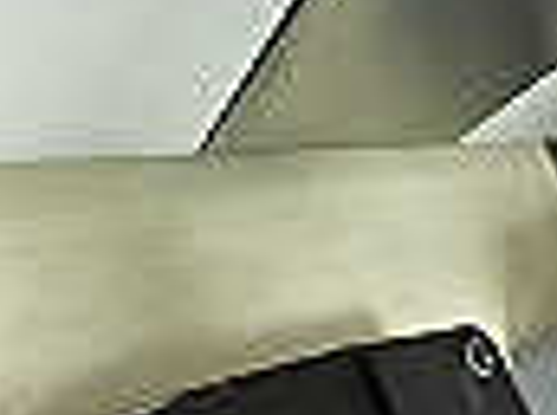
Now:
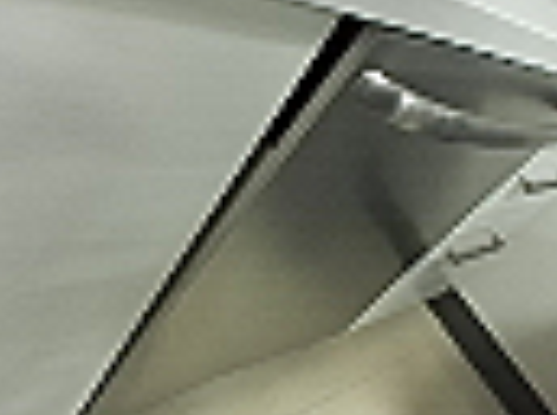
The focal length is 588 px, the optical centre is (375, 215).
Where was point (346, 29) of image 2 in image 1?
out of view
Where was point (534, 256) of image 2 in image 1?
out of view
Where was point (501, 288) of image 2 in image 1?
out of view
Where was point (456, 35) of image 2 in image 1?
out of view
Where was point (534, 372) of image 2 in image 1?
out of view
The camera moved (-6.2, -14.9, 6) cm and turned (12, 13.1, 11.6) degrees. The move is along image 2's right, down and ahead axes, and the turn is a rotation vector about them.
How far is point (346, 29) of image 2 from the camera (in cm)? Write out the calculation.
Match in image 1: out of view, so can't triangulate
Depth by eye ≈ 45.4 cm
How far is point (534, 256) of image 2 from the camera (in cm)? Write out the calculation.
Match in image 1: out of view, so can't triangulate
Depth by eye ≈ 152.2 cm
